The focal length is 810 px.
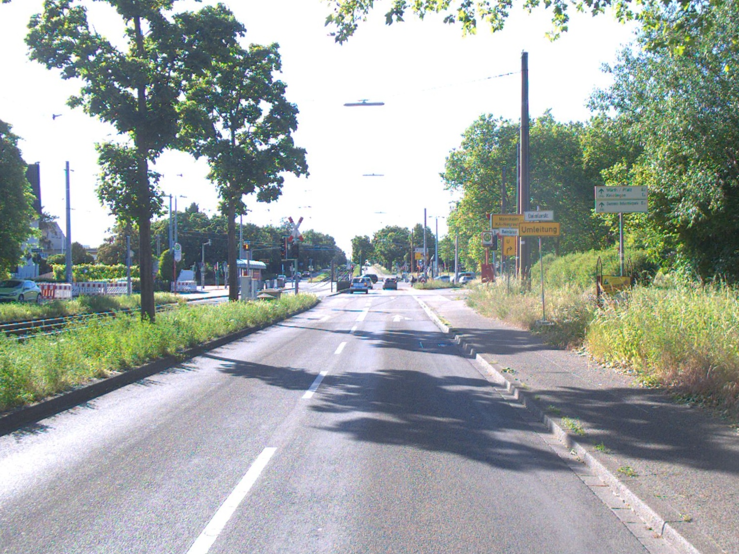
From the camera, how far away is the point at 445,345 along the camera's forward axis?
61.5 ft

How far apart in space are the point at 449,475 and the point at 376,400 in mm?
3939

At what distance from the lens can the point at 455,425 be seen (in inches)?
336

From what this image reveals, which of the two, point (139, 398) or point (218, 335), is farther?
point (218, 335)

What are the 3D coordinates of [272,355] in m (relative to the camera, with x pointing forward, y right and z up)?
(16.13, -1.91, -1.48)

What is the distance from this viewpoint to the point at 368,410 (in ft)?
31.0

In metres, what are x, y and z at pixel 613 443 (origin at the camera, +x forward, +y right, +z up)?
(7.08, 2.16, -1.41)

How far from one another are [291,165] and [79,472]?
21297 mm

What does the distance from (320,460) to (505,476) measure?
5.57 ft

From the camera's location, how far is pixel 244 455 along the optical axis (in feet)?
23.3

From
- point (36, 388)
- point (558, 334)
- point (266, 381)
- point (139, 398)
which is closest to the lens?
point (36, 388)

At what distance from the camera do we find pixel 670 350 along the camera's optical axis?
35.1ft

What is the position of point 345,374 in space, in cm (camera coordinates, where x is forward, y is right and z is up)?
(1307, -38, -150)

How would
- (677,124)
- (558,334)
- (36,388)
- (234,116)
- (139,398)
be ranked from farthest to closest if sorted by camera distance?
(234,116), (677,124), (558,334), (139,398), (36,388)

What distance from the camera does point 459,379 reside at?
40.9ft

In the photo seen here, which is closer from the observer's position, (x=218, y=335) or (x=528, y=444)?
(x=528, y=444)

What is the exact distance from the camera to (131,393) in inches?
436

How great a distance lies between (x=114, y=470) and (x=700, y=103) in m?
18.9

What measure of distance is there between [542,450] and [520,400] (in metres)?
3.14

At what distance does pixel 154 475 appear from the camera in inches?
256

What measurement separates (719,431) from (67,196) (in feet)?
215

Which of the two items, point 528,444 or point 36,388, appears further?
point 36,388

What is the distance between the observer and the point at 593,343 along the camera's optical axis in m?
14.4
